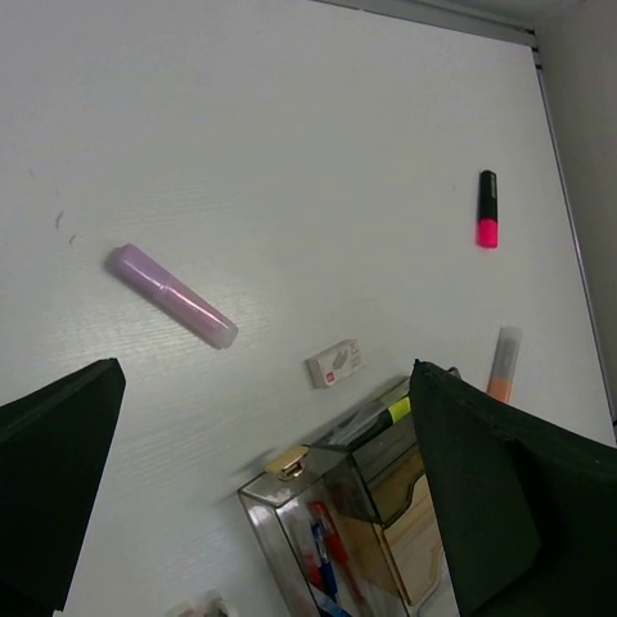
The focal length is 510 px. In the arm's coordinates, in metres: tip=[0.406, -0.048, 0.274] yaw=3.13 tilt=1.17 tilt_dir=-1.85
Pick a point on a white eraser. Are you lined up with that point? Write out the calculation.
White eraser: pixel (337, 363)
Where the gripper would land, going straight down: (85, 402)
Offset right in the picture ≈ 0.223 m
Offset up in the picture ≈ 0.040 m
Picture right, in the arm's axes = (cos(yaw), sin(yaw)) = (cos(3.13), sin(3.13)) = (-1.000, 0.012)
Picture up, in the arm's axes = (-sin(yaw), cos(yaw)) = (-0.012, -1.000)
Move = offset right · picture right + offset up · picture up = 0.223 · (-1.000, 0.012) + 0.040 · (-0.012, -1.000) = (-0.223, -0.037) m
New position = tip + move = (0.406, -0.048) + (-0.223, -0.037) = (0.183, -0.085) m
Distance to move = √((-0.223)² + (-0.037)²) = 0.226 m
Lined up (within 0.02 m)? 0.226 ≥ 0.02, so no
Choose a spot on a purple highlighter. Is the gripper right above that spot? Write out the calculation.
Purple highlighter: pixel (129, 262)
Where the gripper would land, going straight down: (85, 402)
Offset right in the picture ≈ 0.019 m
Offset up in the picture ≈ 0.103 m
Picture right, in the arm's axes = (cos(yaw), sin(yaw)) = (cos(3.13), sin(3.13)) = (-1.000, 0.012)
Picture up, in the arm's axes = (-sin(yaw), cos(yaw)) = (-0.012, -1.000)
Move = offset right · picture right + offset up · picture up = 0.019 · (-1.000, 0.012) + 0.103 · (-0.012, -1.000) = (-0.020, -0.103) m
New position = tip + move = (0.406, -0.048) + (-0.020, -0.103) = (0.386, -0.151) m
Distance to move = √((-0.020)² + (-0.103)²) = 0.105 m
Lined up (within 0.02 m)? 0.105 ≥ 0.02, so no
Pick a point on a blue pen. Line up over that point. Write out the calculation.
Blue pen: pixel (328, 577)
Where the gripper would land, going straight down: (85, 402)
Offset right in the picture ≈ 0.222 m
Offset up in the picture ≈ -0.153 m
Picture right, in the arm's axes = (cos(yaw), sin(yaw)) = (cos(3.13), sin(3.13)) = (-1.000, 0.012)
Picture up, in the arm's axes = (-sin(yaw), cos(yaw)) = (-0.012, -1.000)
Move = offset right · picture right + offset up · picture up = 0.222 · (-1.000, 0.012) + (-0.153) · (-0.012, -1.000) = (-0.220, 0.156) m
New position = tip + move = (0.406, -0.048) + (-0.220, 0.156) = (0.186, 0.108) m
Distance to move = √((-0.220)² + 0.156²) = 0.270 m
Already lined up (within 0.02 m)? 0.270 ≥ 0.02, so no
